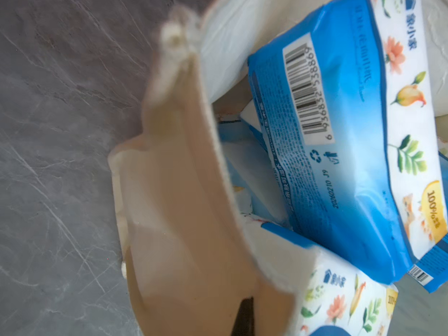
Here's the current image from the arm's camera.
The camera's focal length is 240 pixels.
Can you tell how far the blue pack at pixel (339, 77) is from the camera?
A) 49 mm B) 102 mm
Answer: B
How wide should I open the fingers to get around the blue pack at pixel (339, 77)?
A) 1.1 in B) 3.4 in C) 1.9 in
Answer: B
